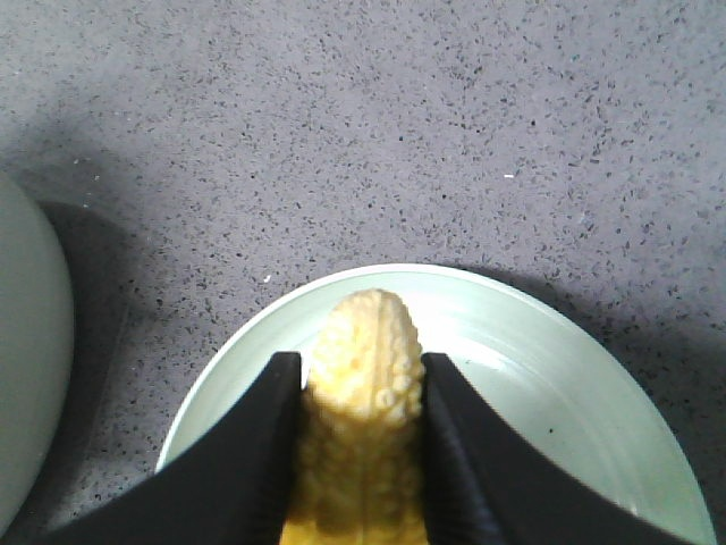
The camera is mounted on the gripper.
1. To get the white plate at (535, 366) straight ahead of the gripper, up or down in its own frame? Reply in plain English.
In the gripper's frame, the vertical direction toward the white plate at (535, 366) is down.
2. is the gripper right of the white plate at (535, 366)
no
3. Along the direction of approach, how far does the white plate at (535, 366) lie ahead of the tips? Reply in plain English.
Ignoring sideways offset, the white plate at (535, 366) is ahead of the fingertips along the gripper's axis by 6.7 cm.
